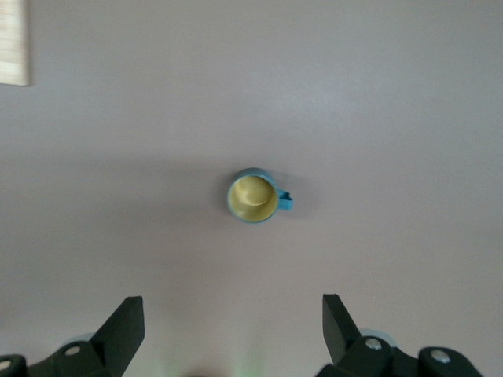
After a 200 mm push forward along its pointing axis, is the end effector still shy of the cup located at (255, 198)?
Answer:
Yes
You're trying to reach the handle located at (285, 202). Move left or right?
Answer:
Right
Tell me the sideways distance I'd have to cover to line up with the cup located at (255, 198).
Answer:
1.9 cm to the right
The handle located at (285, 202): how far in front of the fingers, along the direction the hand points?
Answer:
35.1 cm
